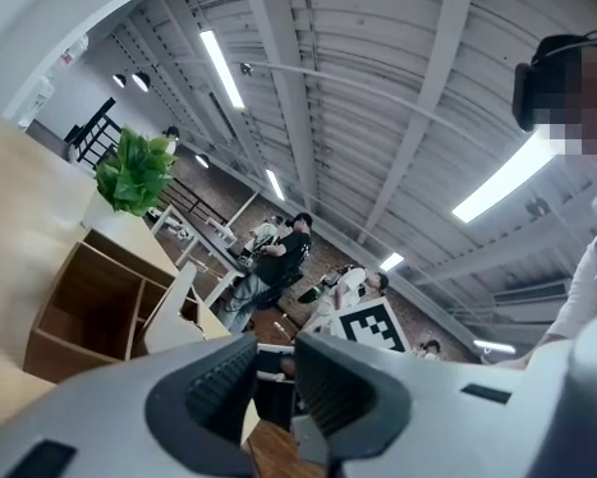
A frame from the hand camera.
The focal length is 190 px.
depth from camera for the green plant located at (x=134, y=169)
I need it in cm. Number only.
36.0
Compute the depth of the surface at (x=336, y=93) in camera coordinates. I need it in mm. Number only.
1946
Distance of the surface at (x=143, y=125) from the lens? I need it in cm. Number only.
385.6
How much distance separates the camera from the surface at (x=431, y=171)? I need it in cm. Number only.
201.6
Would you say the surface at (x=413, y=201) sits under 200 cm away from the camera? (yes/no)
No
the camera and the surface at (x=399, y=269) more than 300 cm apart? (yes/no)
Yes
